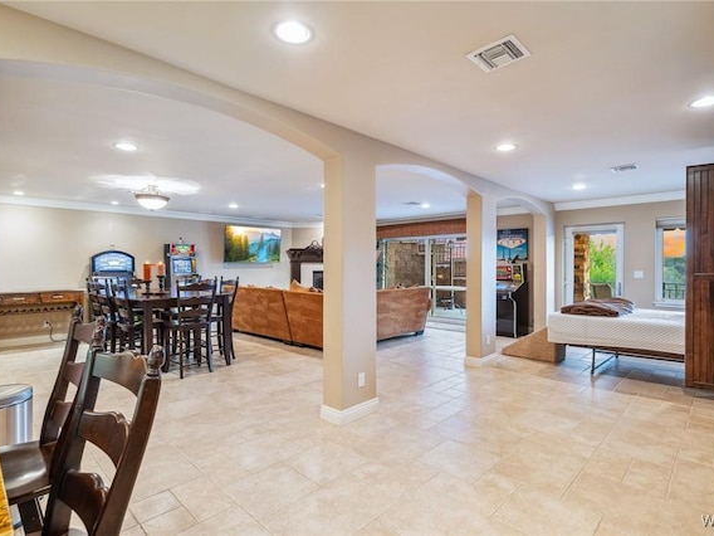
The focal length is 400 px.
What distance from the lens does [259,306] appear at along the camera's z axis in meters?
6.84

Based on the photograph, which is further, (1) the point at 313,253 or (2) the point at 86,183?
(1) the point at 313,253

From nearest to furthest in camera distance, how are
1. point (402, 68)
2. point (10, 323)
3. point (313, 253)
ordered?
1. point (402, 68)
2. point (10, 323)
3. point (313, 253)

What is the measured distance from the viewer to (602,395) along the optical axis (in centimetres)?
389

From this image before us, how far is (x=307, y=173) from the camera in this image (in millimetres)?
5145

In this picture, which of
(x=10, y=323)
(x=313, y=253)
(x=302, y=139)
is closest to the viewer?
(x=302, y=139)

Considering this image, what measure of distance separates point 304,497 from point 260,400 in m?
1.73

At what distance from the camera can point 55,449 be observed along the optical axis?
55.5 inches

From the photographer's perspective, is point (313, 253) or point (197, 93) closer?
point (197, 93)

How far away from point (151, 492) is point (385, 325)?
15.0 feet

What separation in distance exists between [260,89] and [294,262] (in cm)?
838

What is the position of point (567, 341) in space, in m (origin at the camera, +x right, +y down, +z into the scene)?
(2.59, 0.90, 4.78)

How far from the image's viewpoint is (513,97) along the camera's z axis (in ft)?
8.86

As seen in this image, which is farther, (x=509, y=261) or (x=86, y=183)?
(x=509, y=261)

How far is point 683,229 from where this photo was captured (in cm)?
613

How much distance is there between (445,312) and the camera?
9272mm

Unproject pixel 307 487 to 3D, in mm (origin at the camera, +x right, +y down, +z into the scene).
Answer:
(-290, 1293, 2345)

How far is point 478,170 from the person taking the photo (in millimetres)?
4736

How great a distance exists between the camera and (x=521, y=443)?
9.39 feet

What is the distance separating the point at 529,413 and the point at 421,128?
2.64 meters

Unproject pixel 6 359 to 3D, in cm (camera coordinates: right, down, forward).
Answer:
(-481, 125, 561)

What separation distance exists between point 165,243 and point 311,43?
7.65 meters

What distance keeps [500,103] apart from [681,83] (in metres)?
1.10
